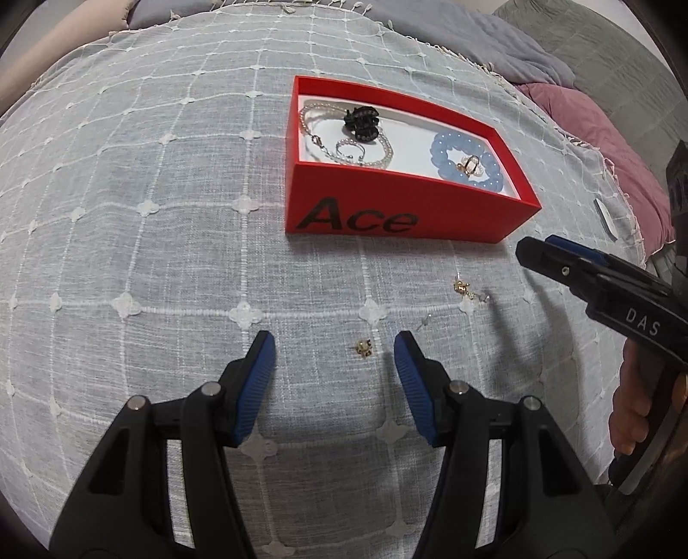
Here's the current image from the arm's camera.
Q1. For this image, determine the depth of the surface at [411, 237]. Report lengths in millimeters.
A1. 174

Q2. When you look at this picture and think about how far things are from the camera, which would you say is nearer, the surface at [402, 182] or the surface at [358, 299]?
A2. surface at [402, 182]

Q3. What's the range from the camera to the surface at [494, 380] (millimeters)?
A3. 144

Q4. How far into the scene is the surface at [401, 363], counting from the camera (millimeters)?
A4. 108

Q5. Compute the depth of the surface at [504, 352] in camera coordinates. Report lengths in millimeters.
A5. 153

